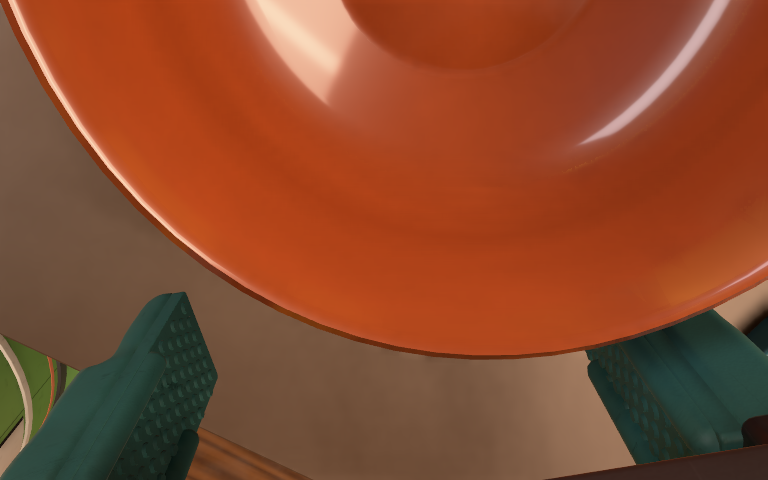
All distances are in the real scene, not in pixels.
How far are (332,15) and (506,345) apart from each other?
2.39 inches

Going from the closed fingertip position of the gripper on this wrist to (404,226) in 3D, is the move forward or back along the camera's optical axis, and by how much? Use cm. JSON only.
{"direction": "back", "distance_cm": 5.8}

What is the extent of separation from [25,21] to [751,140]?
9.3cm

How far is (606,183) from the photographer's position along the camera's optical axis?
96 millimetres

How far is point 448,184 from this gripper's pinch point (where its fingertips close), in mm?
59

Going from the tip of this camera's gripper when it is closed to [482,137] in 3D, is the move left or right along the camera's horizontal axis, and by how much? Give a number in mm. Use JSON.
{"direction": "right", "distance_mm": 19}

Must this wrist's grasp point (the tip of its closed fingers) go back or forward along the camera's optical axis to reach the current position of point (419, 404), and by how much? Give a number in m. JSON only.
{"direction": "forward", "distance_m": 0.085}

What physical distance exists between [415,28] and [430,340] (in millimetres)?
55

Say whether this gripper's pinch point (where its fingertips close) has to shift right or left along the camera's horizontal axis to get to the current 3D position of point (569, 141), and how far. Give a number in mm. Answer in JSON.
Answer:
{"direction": "right", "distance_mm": 34}

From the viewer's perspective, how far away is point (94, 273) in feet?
0.69

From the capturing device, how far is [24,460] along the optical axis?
0.10 metres

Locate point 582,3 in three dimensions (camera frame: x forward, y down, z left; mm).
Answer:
(99, -40, -34)

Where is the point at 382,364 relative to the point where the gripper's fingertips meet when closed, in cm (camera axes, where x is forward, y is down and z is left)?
(7.7, 3.3, -0.1)

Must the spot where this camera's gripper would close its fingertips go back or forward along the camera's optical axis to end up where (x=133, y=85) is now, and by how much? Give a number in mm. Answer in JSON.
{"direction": "back", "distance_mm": 81}

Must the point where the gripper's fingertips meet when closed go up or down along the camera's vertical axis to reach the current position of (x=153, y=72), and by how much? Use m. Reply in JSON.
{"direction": "up", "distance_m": 0.038}

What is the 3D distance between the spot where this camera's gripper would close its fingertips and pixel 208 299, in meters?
0.09

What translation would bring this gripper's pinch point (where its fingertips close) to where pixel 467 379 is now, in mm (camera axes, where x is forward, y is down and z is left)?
(80, 39, -35)

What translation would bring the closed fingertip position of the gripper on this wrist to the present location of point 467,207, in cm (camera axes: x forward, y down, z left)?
(-5.3, -2.2, -1.6)

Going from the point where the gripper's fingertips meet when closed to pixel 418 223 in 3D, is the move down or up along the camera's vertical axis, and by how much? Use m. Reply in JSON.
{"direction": "up", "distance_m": 0.019}

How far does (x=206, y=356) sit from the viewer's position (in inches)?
6.11
